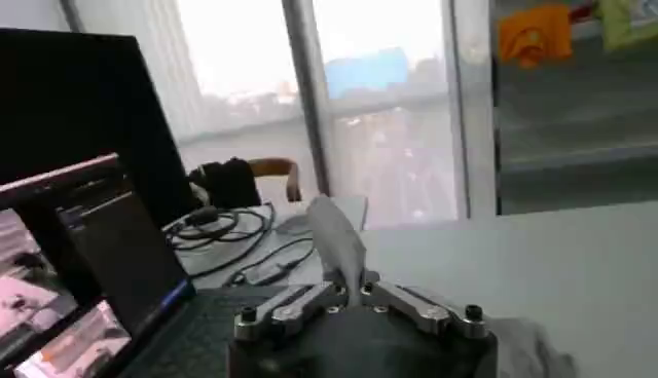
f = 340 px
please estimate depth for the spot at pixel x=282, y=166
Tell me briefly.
Looks like 66.3 inches.
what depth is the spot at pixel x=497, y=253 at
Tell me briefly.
I'd say 19.1 inches.
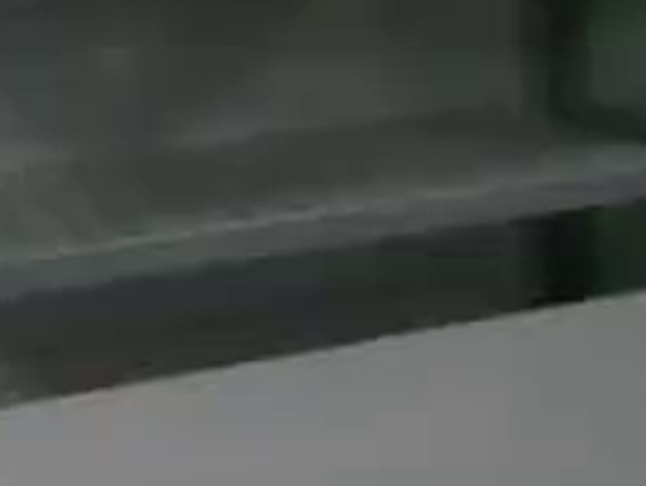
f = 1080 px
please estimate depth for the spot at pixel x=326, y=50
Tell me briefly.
Looks like 58.9 inches.
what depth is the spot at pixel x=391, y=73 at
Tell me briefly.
I'd say 60.8 inches.
